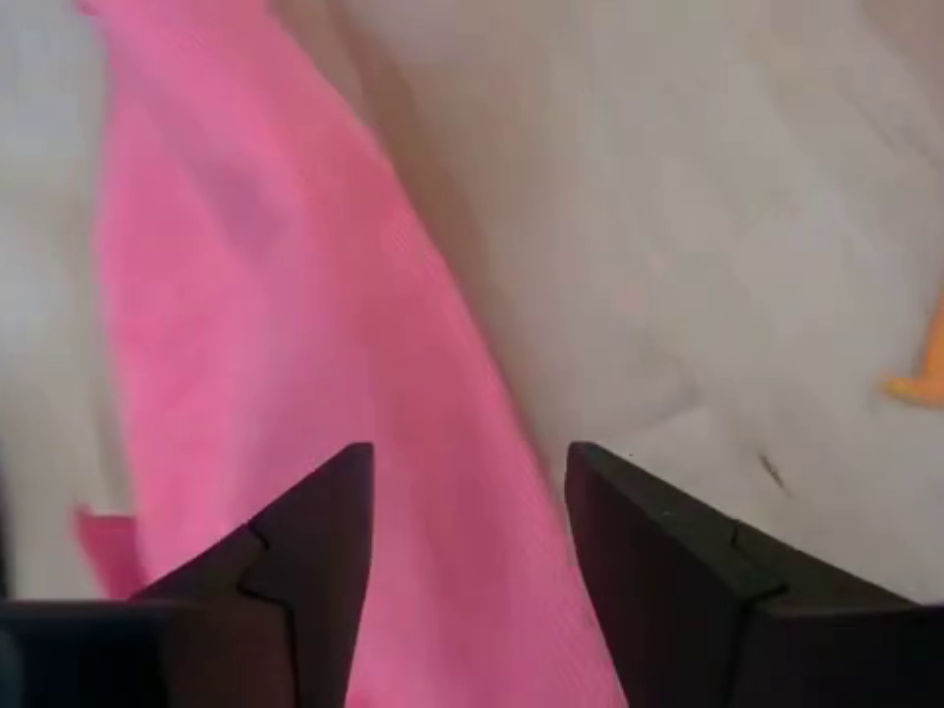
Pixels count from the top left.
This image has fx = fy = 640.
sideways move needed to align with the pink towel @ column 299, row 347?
0.045 m left
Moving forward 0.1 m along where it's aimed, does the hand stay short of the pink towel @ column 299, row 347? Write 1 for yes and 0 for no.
0
